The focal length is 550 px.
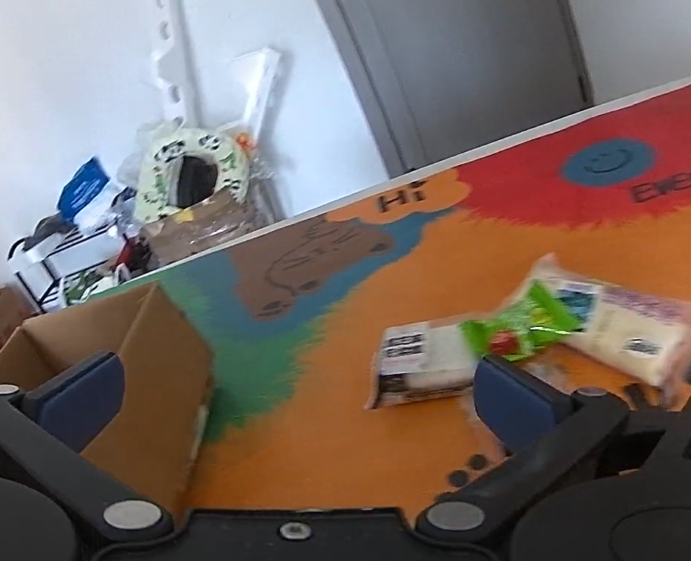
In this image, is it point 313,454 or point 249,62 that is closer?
point 313,454

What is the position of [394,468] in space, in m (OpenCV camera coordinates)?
(0.029, 0.107, 0.299)

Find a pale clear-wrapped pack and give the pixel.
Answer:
(630, 325)

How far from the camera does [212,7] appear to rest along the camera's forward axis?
1714mm

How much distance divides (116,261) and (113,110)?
598 millimetres

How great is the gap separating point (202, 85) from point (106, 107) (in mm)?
404

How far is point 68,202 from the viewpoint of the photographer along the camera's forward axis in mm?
1954

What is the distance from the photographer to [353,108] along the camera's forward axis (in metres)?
1.926

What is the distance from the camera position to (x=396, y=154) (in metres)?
2.025

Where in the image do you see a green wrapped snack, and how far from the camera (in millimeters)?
(520, 325), 302 millimeters

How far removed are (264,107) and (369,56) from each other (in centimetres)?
41.4

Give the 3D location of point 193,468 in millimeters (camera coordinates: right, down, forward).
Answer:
(-101, 131, 353)

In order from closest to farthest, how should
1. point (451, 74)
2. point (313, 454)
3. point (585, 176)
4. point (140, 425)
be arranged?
point (140, 425)
point (313, 454)
point (585, 176)
point (451, 74)

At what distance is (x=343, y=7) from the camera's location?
1.733m

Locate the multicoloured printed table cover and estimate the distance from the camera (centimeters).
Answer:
(317, 447), 33.5 centimeters

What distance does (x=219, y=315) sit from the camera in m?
0.518

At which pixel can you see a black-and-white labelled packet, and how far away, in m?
[417, 362], 0.319 m

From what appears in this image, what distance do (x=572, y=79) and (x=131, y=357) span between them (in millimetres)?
2016

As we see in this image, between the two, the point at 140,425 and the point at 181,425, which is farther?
the point at 181,425

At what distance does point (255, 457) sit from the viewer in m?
0.344

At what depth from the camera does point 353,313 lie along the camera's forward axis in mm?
440
